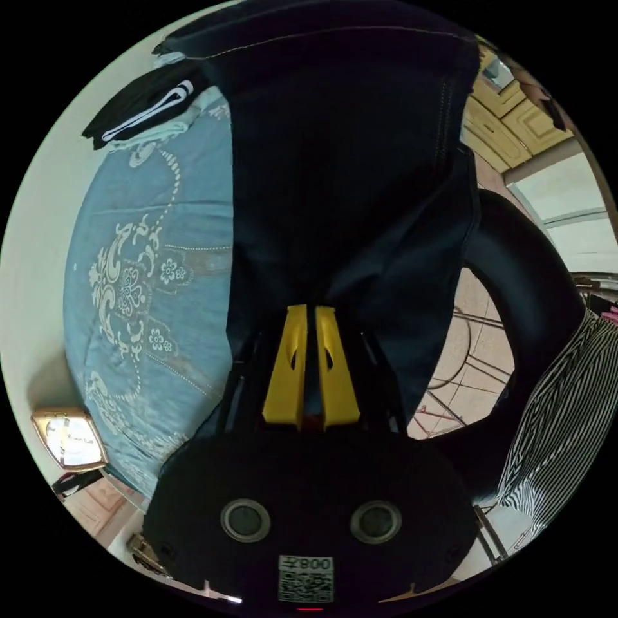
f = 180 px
Check which of pixel <194, 306> and pixel <446, 393> is farther from the camera.
pixel <446, 393>
Let me know the depth of pixel <186, 307>.
26.1 centimeters
How far off is pixel <186, 307> from pixel <194, 306>?
1.8 centimeters
Quick one: depth of pixel <196, 197>?
24.0 centimeters
What's the camera's distance to pixel <431, 405>?
100.8 centimeters
How far away from the viewer does pixel <210, 299> sit?
25.8 centimeters
Tell me the distance between pixel <446, 393> and pixel <431, 405>.
13.5 centimeters
